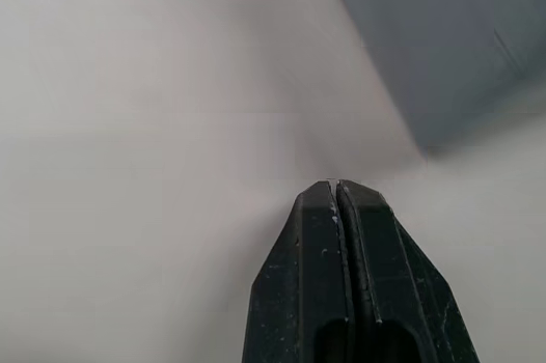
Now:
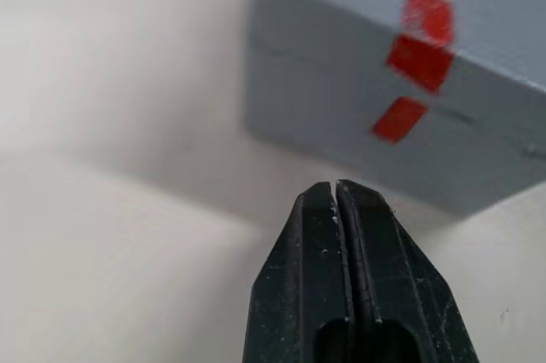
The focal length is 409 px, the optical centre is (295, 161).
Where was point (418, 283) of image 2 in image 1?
on the gripper
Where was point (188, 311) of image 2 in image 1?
hidden
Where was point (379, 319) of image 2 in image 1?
on the gripper
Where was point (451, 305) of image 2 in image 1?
on the gripper
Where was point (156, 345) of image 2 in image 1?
hidden
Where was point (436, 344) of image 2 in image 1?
on the gripper
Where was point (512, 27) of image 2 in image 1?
out of view
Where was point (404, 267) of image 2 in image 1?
on the gripper
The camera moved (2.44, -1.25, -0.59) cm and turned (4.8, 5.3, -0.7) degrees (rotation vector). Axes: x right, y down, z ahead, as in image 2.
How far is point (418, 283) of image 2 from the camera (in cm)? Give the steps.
Same point in image 1: it moves with the camera, so can't triangulate
Estimated depth ≈ 6.2 cm
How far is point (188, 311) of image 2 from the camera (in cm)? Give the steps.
Same point in image 1: hidden, so can't triangulate
Estimated depth ≈ 9.6 cm
